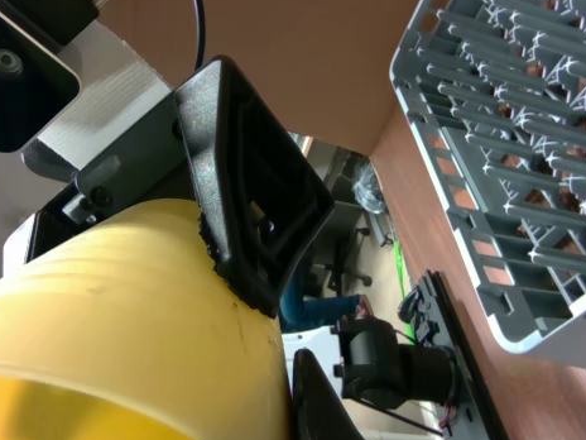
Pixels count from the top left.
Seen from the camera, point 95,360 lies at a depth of 6 cm.
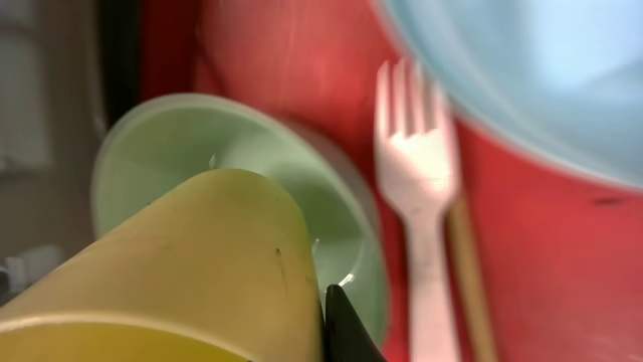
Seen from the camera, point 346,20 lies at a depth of 11 cm.
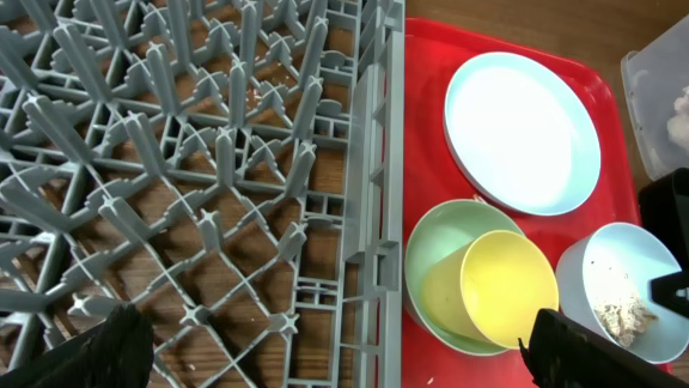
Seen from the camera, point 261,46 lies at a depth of 36 cm.
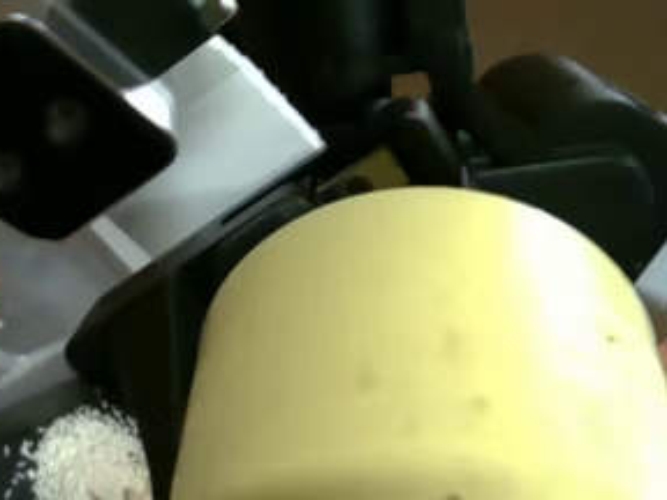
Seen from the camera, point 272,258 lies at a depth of 11 cm.
